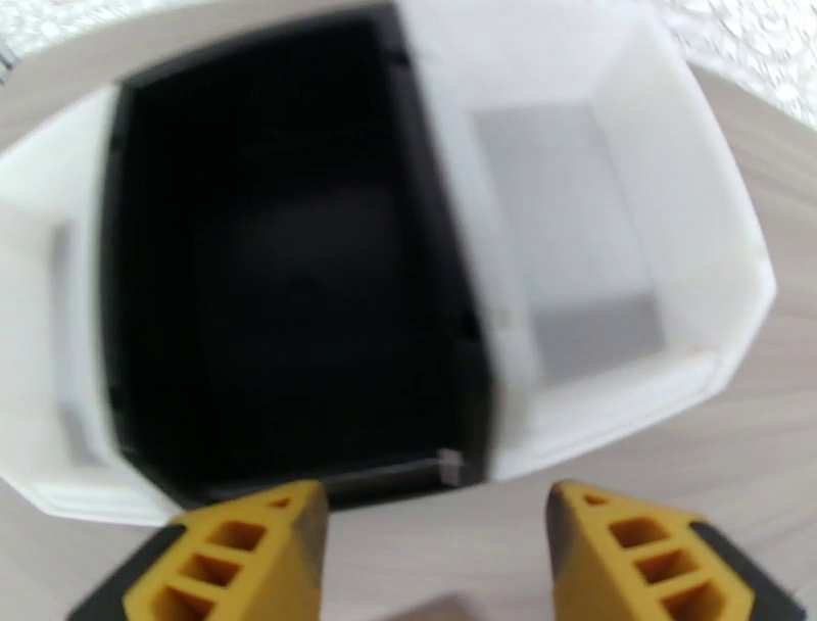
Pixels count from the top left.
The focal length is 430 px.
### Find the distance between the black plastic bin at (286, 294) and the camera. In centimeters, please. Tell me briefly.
The black plastic bin at (286, 294) sits about 18.7 cm away.

